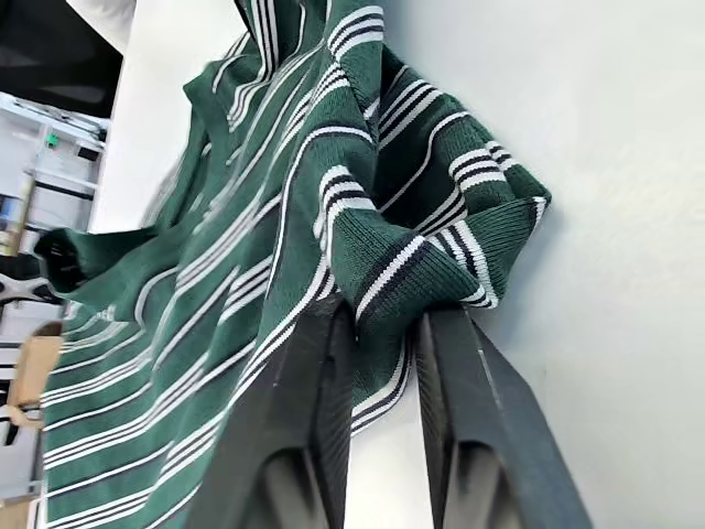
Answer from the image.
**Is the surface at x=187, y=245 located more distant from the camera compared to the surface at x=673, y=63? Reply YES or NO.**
YES

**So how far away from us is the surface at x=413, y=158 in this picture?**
11 cm

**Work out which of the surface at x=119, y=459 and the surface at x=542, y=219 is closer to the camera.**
the surface at x=542, y=219

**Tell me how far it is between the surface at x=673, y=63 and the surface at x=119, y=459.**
30 cm

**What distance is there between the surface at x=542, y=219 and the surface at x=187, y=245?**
21 cm

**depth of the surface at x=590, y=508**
8 cm

